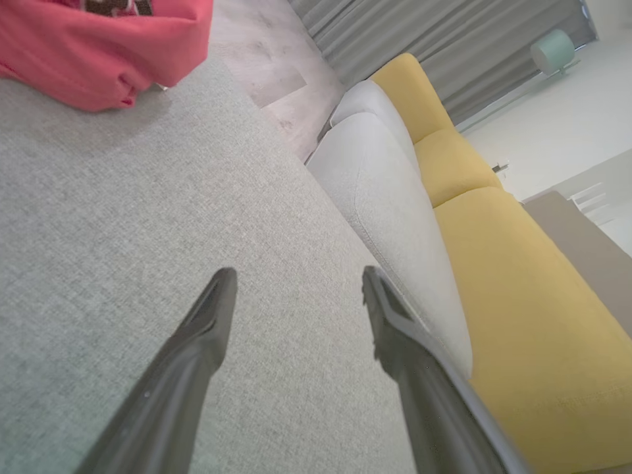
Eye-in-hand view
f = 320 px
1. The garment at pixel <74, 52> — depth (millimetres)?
127 millimetres
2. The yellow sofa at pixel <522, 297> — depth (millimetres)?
932 millimetres
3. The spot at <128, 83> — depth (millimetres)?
160 millimetres
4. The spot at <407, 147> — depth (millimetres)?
1796 millimetres
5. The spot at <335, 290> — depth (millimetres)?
275 millimetres
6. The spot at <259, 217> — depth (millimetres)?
236 millimetres
